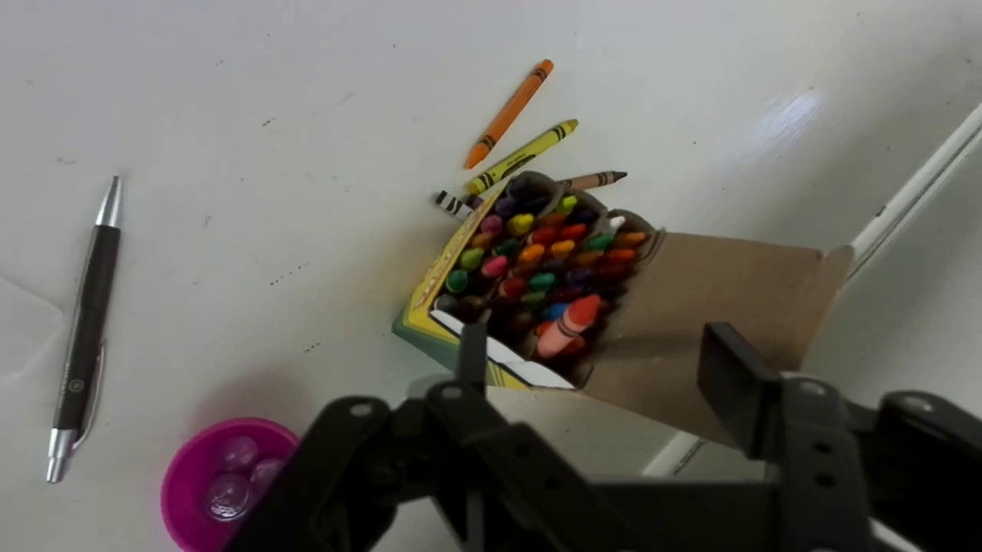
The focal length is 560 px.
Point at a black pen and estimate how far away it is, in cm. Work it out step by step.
Location: (90, 321)
Endpoints: (61, 479), (120, 177)
Apparent size = sqrt((120 - 61)^2 + (479 - 177)^2) = 308 px
True size ≈ 13.7 cm
Depth = focal length * true size / apparent size = 560 * 13.7 / 308 = 24.9 cm
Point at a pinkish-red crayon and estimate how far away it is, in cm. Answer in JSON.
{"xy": [567, 328], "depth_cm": 19.4}
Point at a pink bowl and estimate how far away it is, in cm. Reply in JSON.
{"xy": [176, 487], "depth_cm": 23.4}
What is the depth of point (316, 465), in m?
0.099
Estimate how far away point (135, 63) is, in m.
0.278
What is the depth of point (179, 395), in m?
0.264
